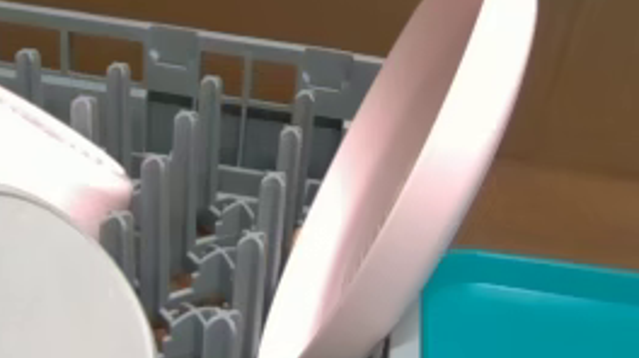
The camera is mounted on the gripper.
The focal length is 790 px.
**Determine whether pixel (81,114) or pixel (313,134) is closer to the camera.**
Pixel (81,114).

**What's the length of the vector from pixel (386,262) to pixel (32,335)?**
9.8 centimeters.

**Is pixel (141,117) at less than 23 centimeters from the camera?**
No.

**What's the range from the camera to pixel (509,201)?**
55.8 centimeters.

**Range to pixel (386,262)?**
20.7 centimeters.

**So how far is pixel (313,134) from pixel (245,255)?**
20.4 centimeters.

**Depth-wise, how much farther is pixel (245,255) than pixel (32,335)?**
7.5 centimeters.

